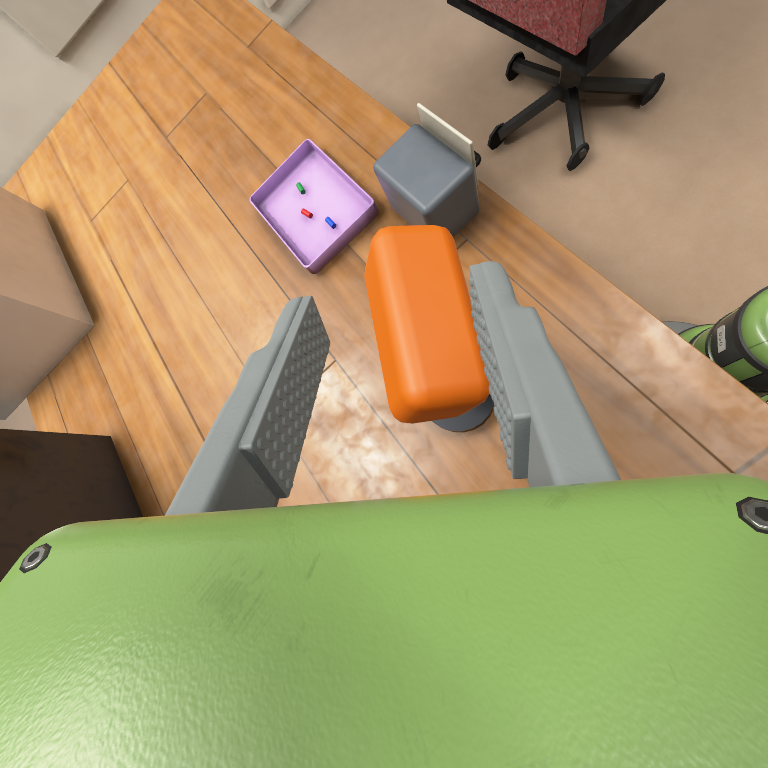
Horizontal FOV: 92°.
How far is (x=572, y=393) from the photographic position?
0.236 ft

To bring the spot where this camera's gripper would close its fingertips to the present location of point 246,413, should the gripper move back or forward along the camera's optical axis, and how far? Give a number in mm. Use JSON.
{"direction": "back", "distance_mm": 53}

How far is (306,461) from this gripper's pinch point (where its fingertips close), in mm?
486

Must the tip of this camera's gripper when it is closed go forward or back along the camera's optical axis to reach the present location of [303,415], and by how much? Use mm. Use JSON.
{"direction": "back", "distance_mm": 32}

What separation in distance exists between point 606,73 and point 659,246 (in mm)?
713

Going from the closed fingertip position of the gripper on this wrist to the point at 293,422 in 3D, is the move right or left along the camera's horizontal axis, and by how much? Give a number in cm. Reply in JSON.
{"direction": "left", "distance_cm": 3.0}

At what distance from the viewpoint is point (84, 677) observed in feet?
0.135

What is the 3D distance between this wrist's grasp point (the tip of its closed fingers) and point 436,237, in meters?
0.122

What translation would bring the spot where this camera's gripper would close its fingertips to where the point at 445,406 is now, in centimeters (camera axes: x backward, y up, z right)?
(-7.6, -4.7, 3.2)

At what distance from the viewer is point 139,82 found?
3.172 feet

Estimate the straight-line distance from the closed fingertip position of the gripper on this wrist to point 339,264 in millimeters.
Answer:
532

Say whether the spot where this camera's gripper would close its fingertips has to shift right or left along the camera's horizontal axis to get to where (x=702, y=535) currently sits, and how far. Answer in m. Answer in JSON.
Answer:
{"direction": "right", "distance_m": 0.029}

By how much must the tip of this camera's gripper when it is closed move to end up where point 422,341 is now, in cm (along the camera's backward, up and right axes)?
(-7.6, -0.9, 1.9)

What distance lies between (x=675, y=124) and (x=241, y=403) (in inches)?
68.28

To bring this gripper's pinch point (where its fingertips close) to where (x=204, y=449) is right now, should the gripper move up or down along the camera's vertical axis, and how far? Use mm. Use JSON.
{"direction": "down", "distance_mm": 49}

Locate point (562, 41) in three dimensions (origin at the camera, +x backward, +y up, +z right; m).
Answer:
(-0.840, 0.781, 0.407)

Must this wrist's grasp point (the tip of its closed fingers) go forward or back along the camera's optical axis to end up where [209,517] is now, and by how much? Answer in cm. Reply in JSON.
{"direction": "back", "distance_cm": 8.7}

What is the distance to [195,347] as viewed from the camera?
71.2cm

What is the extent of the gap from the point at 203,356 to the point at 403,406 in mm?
600

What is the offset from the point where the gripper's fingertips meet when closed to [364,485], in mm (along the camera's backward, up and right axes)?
(-402, -184, -33)
